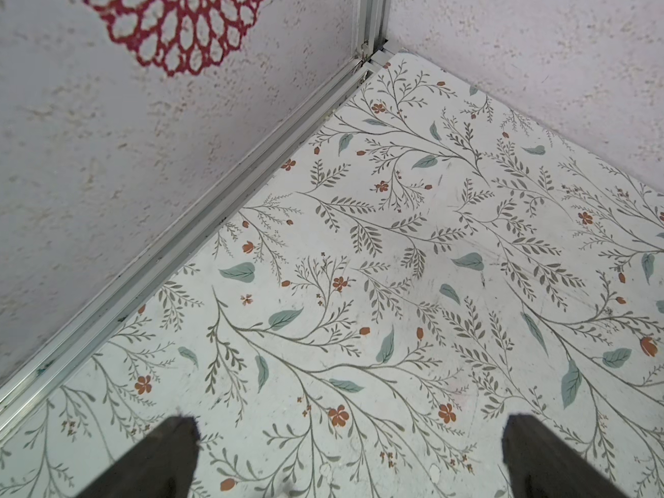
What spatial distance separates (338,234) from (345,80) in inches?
9.45

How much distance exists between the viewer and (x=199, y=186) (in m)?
0.403

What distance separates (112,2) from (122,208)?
163 millimetres

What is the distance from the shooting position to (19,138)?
242 millimetres

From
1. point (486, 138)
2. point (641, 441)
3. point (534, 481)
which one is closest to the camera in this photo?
point (534, 481)

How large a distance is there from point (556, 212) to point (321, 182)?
25.4cm

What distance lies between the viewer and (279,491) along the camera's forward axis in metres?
0.261

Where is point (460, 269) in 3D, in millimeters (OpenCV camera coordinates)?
(125, 18, 324)

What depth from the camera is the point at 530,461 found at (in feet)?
0.262

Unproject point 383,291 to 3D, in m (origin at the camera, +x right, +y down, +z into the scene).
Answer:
(0.049, 0.037, 0.317)

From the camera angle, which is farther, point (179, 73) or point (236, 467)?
point (179, 73)

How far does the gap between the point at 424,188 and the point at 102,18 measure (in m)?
0.294

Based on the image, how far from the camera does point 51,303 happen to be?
33.1 centimetres

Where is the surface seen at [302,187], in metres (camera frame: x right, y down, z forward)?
(-0.031, -0.062, 0.364)

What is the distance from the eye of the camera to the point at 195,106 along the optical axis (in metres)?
0.339

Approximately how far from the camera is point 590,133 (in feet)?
1.258

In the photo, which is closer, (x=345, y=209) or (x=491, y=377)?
(x=491, y=377)

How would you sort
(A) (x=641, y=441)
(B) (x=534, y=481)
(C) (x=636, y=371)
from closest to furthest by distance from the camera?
(B) (x=534, y=481) < (A) (x=641, y=441) < (C) (x=636, y=371)

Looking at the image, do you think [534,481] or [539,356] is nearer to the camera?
[534,481]

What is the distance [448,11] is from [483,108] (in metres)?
0.123

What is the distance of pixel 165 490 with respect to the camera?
3.32 inches

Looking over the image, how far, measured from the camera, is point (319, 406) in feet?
0.924

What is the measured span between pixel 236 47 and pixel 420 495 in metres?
0.402
